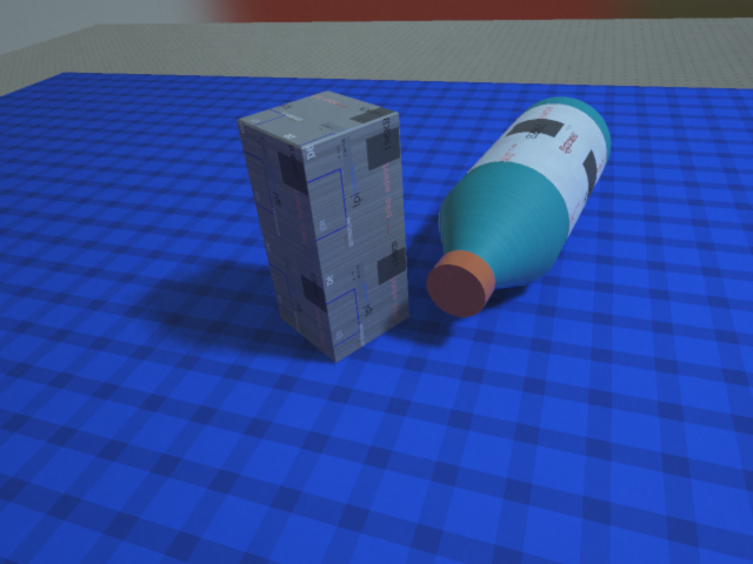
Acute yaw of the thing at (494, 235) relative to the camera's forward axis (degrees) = 32
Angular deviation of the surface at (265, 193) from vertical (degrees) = 0
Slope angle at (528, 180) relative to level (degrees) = 23
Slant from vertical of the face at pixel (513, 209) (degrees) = 51
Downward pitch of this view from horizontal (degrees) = 36
